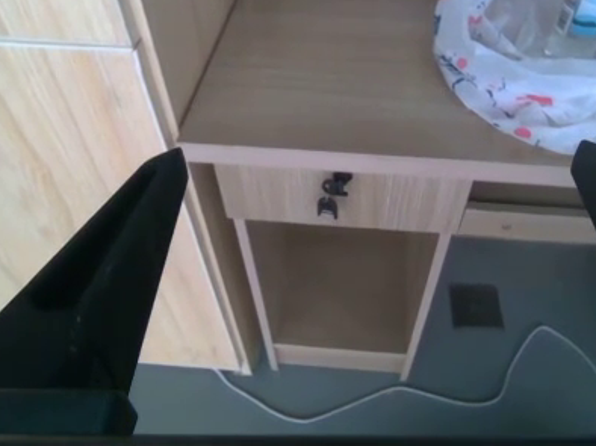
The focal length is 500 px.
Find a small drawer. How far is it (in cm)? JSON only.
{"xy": [394, 203], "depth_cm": 58.4}
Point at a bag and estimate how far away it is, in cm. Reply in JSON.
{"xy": [558, 100], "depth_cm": 49.8}
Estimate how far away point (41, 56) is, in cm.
45.2
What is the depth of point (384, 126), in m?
0.540
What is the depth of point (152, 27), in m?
0.448
